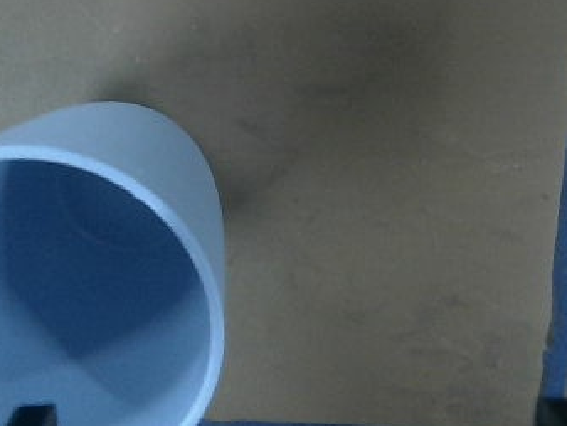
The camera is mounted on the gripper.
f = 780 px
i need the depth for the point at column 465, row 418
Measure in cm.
That's 28.8cm.
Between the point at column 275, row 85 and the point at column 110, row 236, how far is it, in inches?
Best guess: 3.0in.
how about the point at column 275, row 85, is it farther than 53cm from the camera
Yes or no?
No
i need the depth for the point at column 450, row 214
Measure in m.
0.262m from the camera.
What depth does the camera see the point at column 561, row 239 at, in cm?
Close to 26.5cm.
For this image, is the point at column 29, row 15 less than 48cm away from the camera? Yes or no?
Yes
